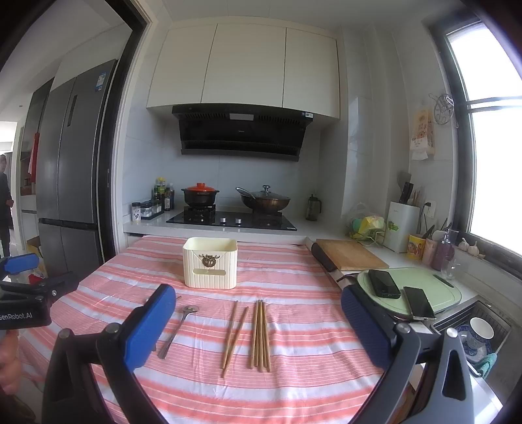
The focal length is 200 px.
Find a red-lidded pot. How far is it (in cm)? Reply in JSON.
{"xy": [200, 194], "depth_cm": 119.4}
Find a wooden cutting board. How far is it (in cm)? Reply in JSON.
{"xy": [351, 254], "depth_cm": 73.2}
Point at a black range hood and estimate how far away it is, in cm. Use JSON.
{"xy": [241, 134], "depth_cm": 129.2}
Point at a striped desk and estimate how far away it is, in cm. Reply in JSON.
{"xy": [294, 391], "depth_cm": 25.2}
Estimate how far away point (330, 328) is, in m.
0.42
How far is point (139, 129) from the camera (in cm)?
98.9
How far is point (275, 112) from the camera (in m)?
1.08
